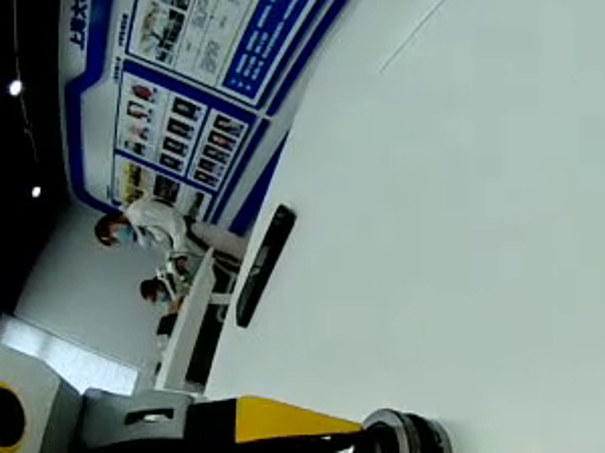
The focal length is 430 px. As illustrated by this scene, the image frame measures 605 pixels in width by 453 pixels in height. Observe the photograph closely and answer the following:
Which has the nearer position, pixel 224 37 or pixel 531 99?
pixel 531 99

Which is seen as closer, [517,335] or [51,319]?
[517,335]

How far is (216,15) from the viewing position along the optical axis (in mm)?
2285

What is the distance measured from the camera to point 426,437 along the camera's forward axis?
12.2cm

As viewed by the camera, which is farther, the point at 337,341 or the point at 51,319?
the point at 51,319

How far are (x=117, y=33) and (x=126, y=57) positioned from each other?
0.678 feet

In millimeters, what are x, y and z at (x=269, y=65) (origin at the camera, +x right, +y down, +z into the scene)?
(-224, -1006, 2532)

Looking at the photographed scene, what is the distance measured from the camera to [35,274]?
12.595 feet

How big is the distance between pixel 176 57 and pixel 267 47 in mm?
638

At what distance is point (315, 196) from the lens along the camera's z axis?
456 millimetres

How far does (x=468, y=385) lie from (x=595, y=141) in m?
0.096

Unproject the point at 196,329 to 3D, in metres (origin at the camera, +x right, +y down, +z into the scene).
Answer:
(-0.517, 0.484, 1.973)

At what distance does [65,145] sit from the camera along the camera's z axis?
3.590 meters

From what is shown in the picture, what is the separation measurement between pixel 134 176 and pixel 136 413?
3894mm

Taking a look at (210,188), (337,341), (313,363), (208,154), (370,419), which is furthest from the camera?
(210,188)

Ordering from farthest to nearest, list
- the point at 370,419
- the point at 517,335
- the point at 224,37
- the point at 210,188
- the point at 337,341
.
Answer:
the point at 210,188, the point at 224,37, the point at 337,341, the point at 370,419, the point at 517,335

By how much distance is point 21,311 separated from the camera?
3.632 meters

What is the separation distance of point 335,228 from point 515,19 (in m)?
0.210

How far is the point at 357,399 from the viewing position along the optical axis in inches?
7.73

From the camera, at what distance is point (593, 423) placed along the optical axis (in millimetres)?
79

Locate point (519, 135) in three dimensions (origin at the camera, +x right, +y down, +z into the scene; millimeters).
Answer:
(91, -41, 163)

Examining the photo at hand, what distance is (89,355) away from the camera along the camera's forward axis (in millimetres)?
3660

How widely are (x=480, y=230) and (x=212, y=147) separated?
322.9 centimetres
